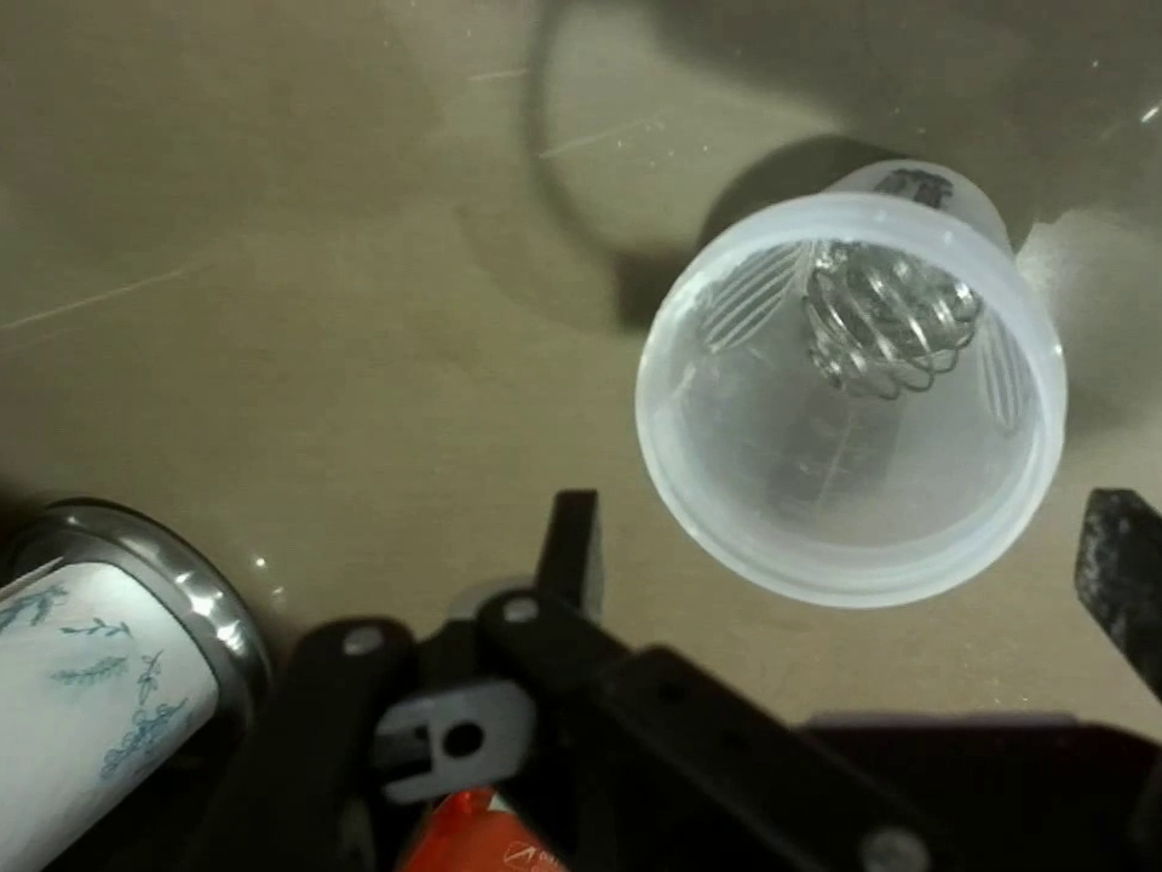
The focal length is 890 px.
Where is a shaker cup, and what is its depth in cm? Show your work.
Location: (843, 579)
Opposite edges: (661, 497), (1044, 305)
Apparent size = √((1044 - 661)² + (497 - 305)²) = 428 px
Physical size ≈ 9.3 cm
Depth = focal length · physical size / apparent size = 890 · 9.3 / 428 = 19.3 cm
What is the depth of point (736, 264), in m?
0.196
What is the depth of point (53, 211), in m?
0.418
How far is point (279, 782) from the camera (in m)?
0.085
